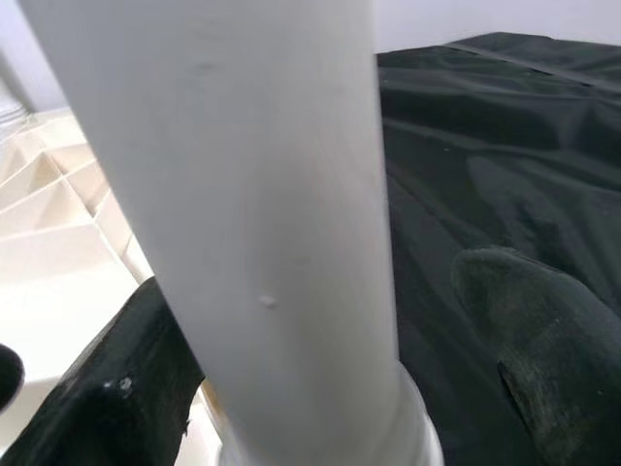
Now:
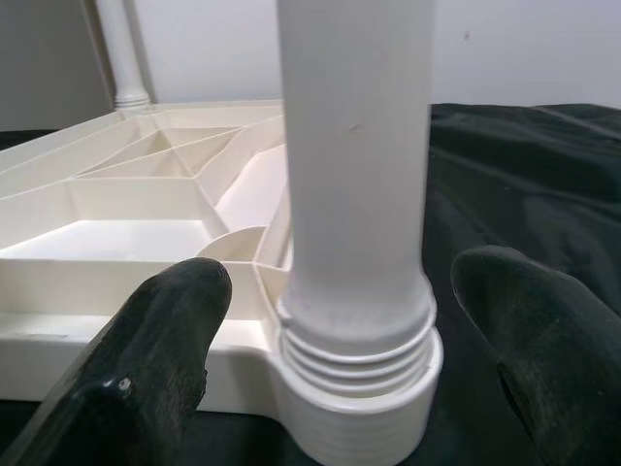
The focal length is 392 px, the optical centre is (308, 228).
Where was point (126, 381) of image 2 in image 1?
on the gripper
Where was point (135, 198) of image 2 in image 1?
[24, 263]
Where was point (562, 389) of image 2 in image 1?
on the gripper
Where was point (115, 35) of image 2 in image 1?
out of view
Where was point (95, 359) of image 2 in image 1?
on the gripper
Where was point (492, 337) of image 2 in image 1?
on the gripper
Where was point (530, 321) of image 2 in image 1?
on the gripper
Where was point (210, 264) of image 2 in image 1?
on the gripper
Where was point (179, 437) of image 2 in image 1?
on the gripper
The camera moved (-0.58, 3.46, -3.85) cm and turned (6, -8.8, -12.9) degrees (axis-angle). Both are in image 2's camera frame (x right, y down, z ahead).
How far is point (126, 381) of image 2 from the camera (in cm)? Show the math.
Match in image 1: it moves with the camera, so can't triangulate
Depth by eye: about 5.8 cm
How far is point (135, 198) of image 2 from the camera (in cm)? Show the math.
Match in image 1: (24, 263)
Lens distortion: small
Corrected for the turn = (24, 263) rotated by (-6, 8.8, 12.9) degrees = (101, 247)
Disparity in y = 247 - 198 = 49 px
Pixels from centre = 247 - 228 = 19 px
Depth = (focal length * move down - pixels from centre * move ahead) / disparity = (392 * 3.46 - 19 * (-3.85)) / 49 = (1356.32 - (-73.15)) / 49 = 1429.47 / 49 = 29.2 cm
